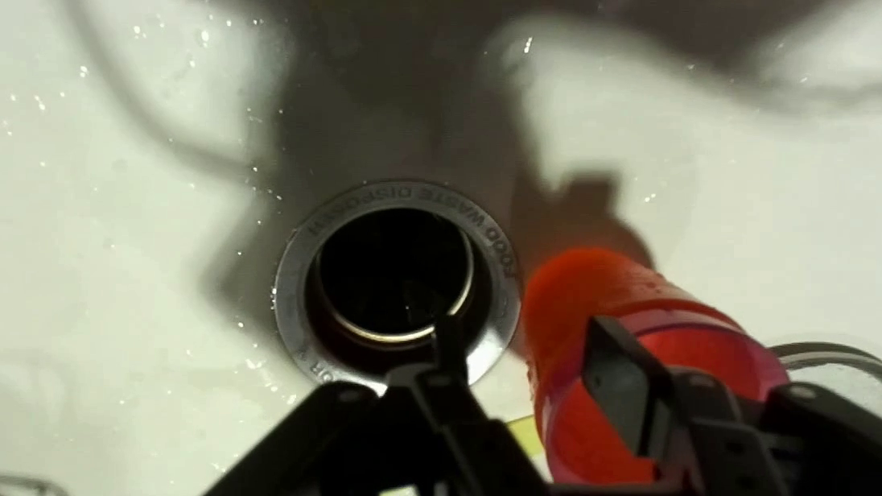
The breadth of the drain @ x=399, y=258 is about 10.9cm.
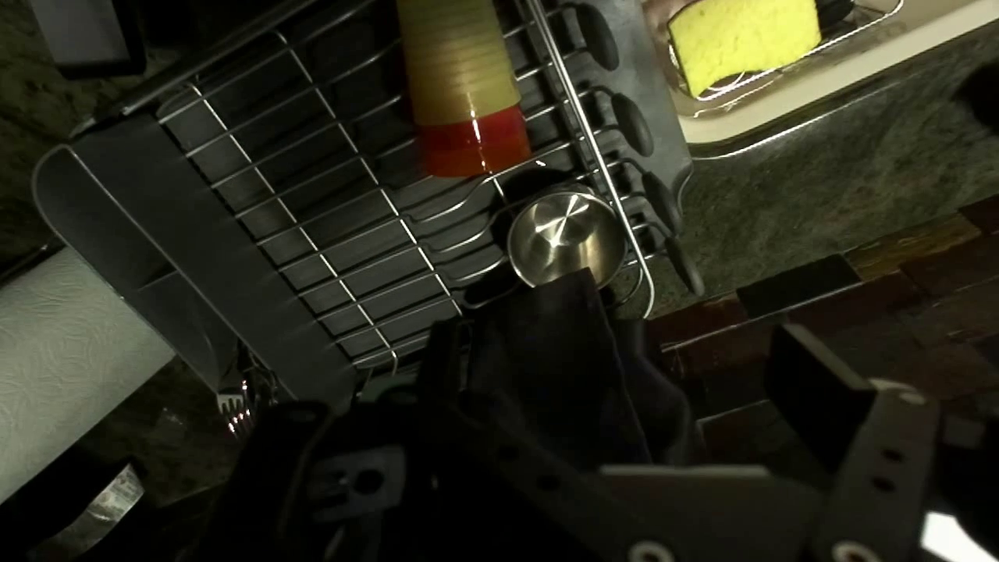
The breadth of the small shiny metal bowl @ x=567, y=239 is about 9.0cm.
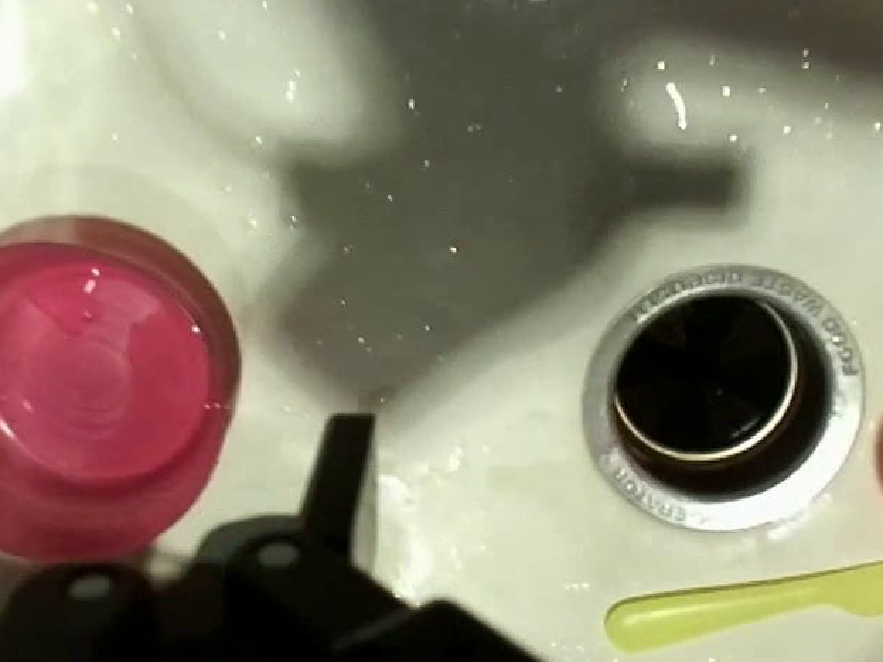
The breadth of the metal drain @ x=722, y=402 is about 11.3cm.
